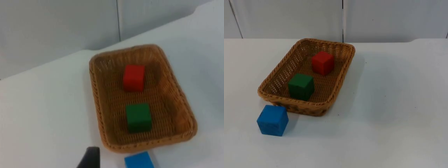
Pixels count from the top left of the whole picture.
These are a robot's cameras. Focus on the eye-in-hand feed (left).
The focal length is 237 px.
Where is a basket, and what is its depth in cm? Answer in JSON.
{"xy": [181, 106], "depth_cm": 51.8}
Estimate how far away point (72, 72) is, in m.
0.700
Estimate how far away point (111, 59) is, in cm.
64.7
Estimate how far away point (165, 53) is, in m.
0.702
